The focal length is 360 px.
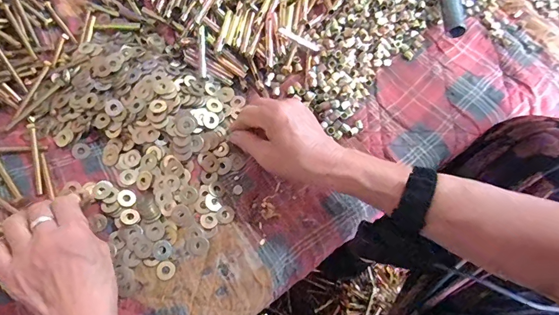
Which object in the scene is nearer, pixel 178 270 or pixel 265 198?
pixel 178 270

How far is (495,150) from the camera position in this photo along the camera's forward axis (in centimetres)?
43.6

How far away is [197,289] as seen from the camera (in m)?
0.364

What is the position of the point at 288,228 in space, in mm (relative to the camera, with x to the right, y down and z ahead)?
(9, 79, 406)

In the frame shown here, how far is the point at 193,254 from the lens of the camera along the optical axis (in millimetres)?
377

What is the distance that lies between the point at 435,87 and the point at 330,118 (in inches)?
6.05

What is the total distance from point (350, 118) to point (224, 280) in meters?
0.242

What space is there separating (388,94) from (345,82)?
6.1 cm

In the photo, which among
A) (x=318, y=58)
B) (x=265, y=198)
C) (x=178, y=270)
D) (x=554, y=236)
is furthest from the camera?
(x=318, y=58)

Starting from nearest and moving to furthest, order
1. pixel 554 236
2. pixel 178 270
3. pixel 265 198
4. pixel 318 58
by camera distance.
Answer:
1. pixel 554 236
2. pixel 178 270
3. pixel 265 198
4. pixel 318 58

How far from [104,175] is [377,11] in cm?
41.8

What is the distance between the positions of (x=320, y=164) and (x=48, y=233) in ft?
0.815

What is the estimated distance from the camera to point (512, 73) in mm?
511

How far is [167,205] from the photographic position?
1.277 feet

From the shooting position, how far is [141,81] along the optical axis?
1.340ft

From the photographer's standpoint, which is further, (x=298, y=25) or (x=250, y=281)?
(x=298, y=25)

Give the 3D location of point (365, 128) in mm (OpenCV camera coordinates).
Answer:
(104, -35, 459)

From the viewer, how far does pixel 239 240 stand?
382 mm

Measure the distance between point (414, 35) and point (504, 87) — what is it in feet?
0.437

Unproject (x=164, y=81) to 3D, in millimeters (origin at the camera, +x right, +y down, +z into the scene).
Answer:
(-133, -88, 410)

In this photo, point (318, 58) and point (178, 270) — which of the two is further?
point (318, 58)

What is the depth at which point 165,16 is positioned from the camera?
464mm

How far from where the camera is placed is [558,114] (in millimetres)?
513
